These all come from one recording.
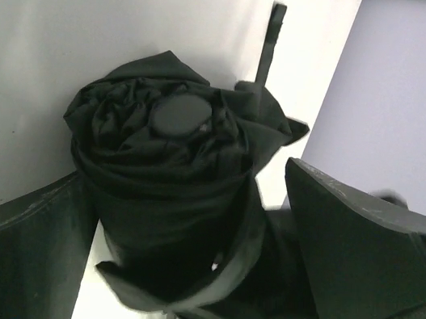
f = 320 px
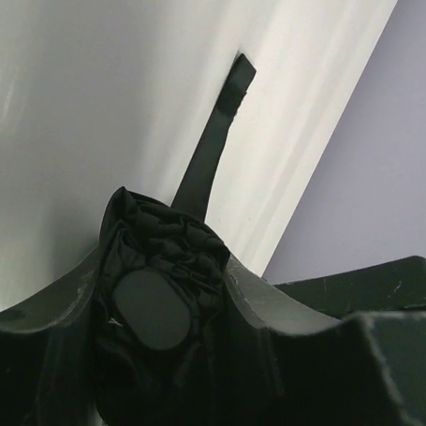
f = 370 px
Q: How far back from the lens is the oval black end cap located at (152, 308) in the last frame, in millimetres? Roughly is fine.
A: around 95 mm
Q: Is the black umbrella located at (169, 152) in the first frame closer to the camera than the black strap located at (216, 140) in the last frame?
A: yes
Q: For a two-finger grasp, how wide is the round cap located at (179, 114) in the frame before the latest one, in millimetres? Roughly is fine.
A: around 21 mm
